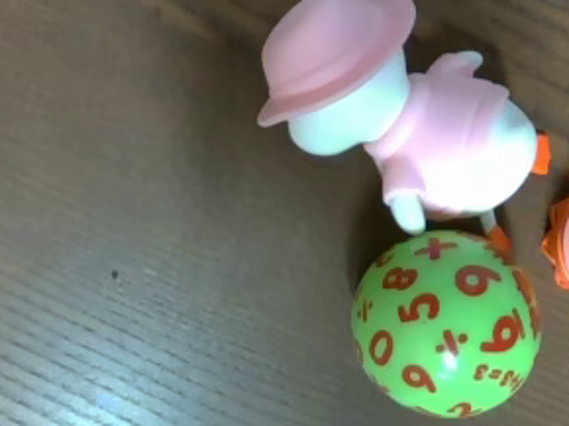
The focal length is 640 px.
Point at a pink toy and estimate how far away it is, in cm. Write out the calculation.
Pixel: (456, 148)
Endpoints: (282, 18), (505, 199)
Size in the image = √((505 - 282)² + (199 - 18)²) = 287 px
Actual size ≈ 10.2 cm
Distance = focal length × actual size / size in the image = 640 × 10.2 / 287 = 22.7 cm
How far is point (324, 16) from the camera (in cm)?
21.2
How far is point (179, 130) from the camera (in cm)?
25.9
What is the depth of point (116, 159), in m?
0.258
